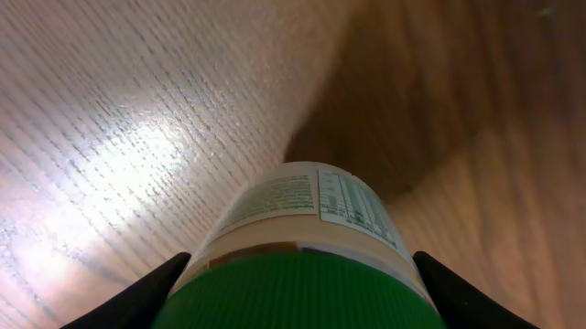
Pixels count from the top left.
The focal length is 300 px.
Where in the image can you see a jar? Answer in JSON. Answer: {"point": [307, 206]}
